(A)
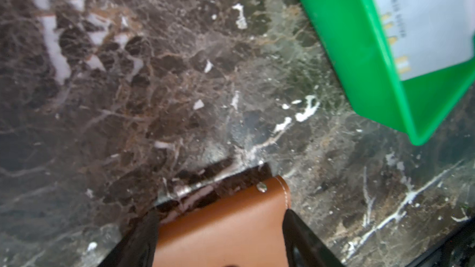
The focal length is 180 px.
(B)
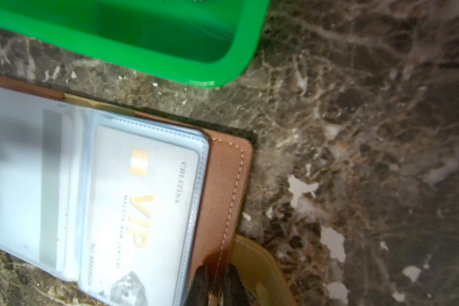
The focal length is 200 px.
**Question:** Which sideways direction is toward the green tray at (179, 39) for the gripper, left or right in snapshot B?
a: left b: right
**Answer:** a

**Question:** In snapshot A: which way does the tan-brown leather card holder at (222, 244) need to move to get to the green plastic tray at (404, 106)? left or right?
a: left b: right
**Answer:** b

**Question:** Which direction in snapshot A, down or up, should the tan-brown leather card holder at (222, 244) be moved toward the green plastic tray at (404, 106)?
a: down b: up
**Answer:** b

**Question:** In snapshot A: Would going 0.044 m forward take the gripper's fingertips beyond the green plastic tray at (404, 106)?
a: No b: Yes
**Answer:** b

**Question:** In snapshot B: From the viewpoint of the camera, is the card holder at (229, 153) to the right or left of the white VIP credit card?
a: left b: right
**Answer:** b

